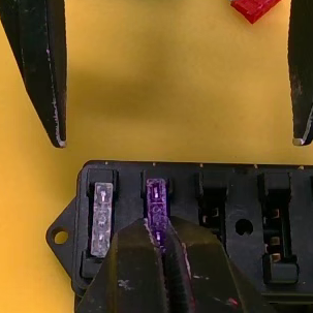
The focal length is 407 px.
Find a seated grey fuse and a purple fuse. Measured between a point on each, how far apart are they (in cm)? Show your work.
Seated grey fuse: at (101, 215), depth ≈ 10.5 cm
Purple fuse: at (155, 201), depth ≈ 10.6 cm
Offset in the image plane ≈ 1.4 cm
Depth offset = 10.6 - 10.5 = 0.1 cm
Total distance = √(offset in the image plane² + depth offset²) = √(1.4² + 0.1²) = 1.4 cm
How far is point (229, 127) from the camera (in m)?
0.145
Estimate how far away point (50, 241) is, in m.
0.123
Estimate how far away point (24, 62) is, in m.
0.110
